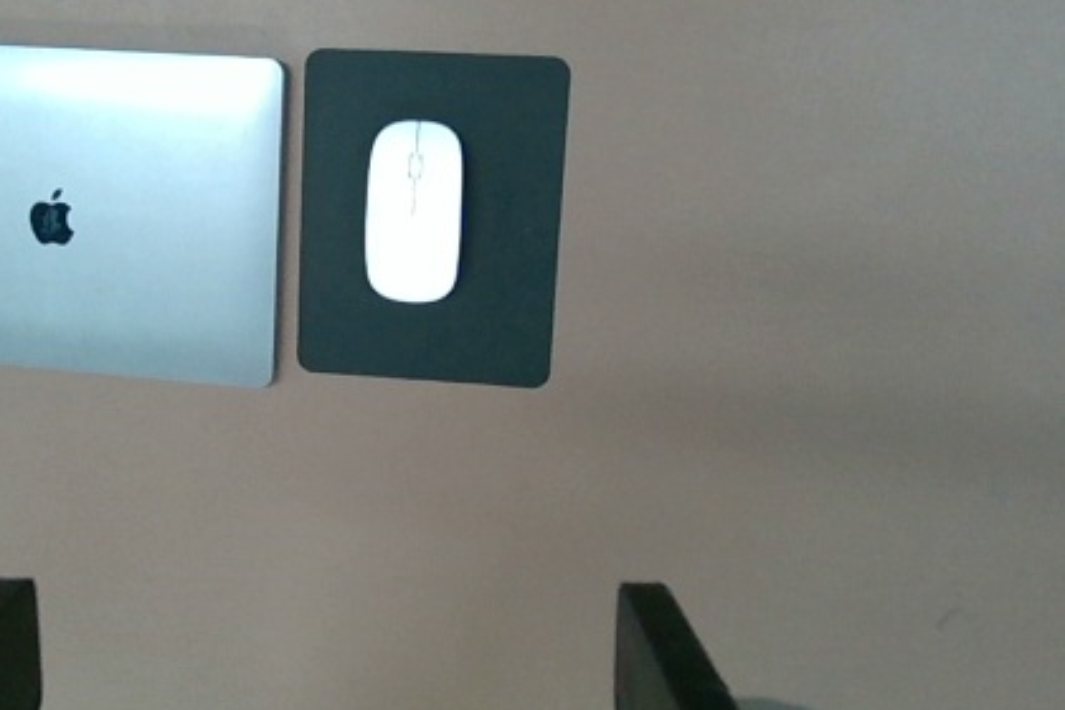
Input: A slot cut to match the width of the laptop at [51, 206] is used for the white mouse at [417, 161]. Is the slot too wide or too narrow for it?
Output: too wide
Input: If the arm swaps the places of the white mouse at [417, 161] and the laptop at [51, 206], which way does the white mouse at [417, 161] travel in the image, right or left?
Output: left
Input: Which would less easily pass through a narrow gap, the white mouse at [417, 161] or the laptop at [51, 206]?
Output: the laptop
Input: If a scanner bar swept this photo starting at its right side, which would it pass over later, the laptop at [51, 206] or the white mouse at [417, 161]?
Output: the laptop
